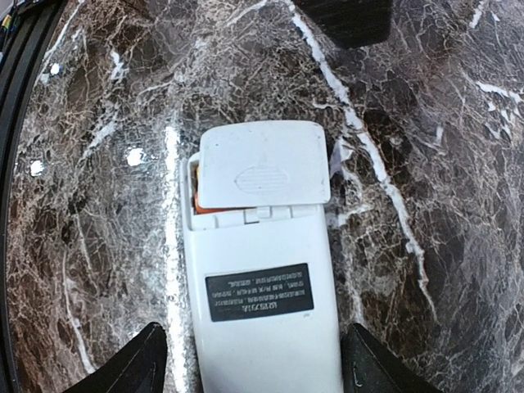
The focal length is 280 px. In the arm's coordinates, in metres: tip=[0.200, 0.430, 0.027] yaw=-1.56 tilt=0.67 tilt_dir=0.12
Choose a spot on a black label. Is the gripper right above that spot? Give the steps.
Black label: at (277, 291)
Going straight down, the gripper lands at: (255, 339)
Gap right in the image ~ 0.007 m
Gap up in the image ~ 0.019 m
Image right, in the arm's axes = (cos(yaw), sin(yaw)) = (cos(-1.56), sin(-1.56)) = (0.011, -1.000)
Image up, in the arm's axes = (-sin(yaw), cos(yaw)) = (1.000, 0.011)
Move = gap right * image right + gap up * image up = 0.007 * (0.011, -1.000) + 0.019 * (1.000, 0.011) = (0.019, -0.007) m
Target = tip + move = (0.200, 0.430) + (0.019, -0.007) = (0.219, 0.423) m
Length of the move = sqrt(0.019**2 + (-0.007)**2) = 0.02025 m
Lined up (within 0.02 m)? 0.02025 >= 0.02, so no
